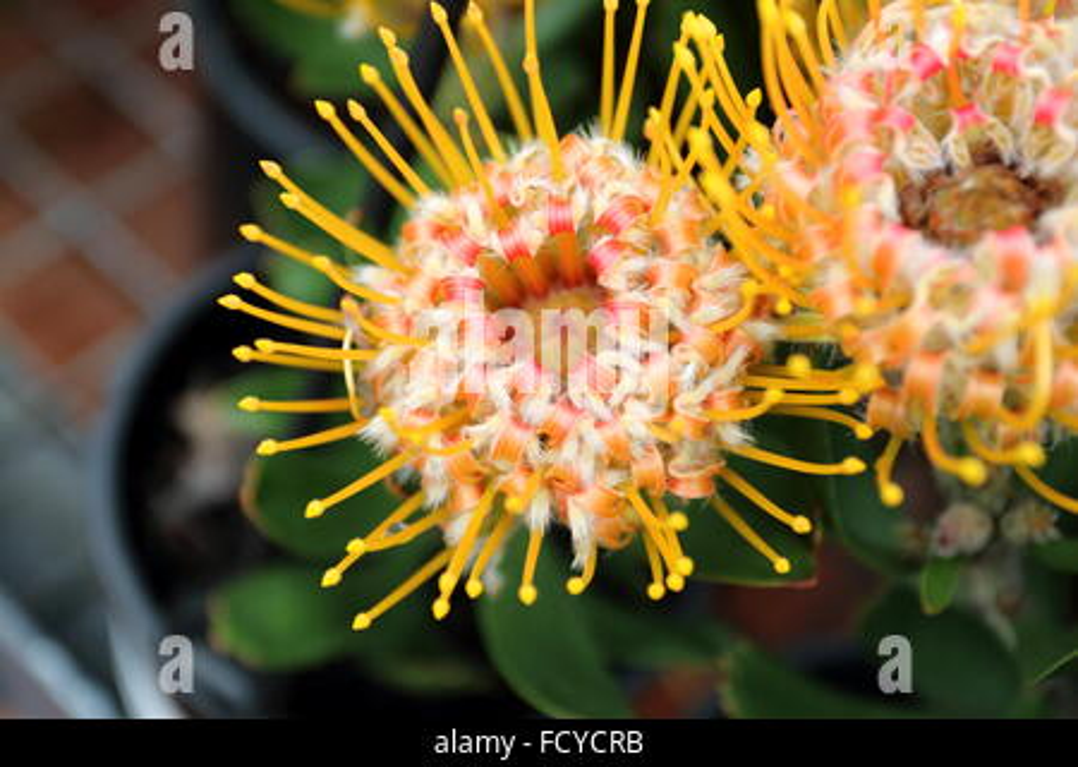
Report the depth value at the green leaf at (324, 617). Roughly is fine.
The green leaf at (324, 617) sits about 60cm away.

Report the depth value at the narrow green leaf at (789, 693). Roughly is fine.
The narrow green leaf at (789, 693) sits about 53cm away.

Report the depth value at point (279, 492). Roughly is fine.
Point (279, 492) sits about 55cm away.

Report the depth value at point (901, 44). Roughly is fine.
Point (901, 44) sits about 43cm away.

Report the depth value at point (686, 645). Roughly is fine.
Point (686, 645) sits about 61cm away.

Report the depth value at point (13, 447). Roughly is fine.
Point (13, 447) sits about 86cm away.

